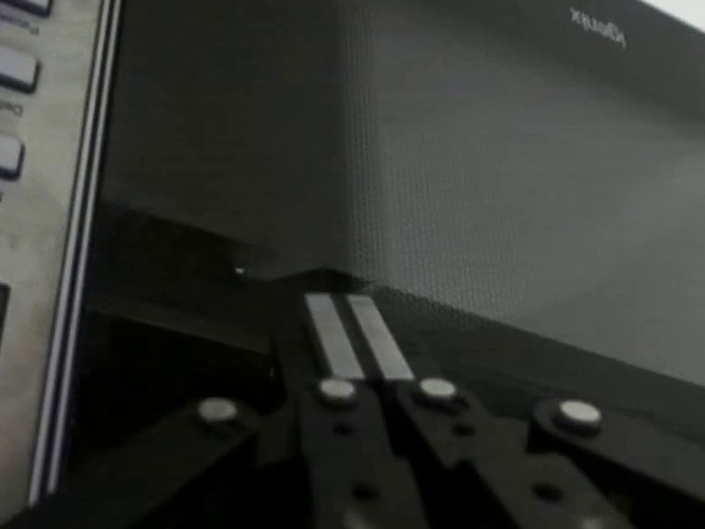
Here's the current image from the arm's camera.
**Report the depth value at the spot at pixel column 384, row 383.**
0.136 m

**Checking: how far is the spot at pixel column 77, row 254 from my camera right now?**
0.158 m

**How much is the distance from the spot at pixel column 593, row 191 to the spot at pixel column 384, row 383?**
0.162 m

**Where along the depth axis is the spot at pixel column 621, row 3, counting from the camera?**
0.341 m

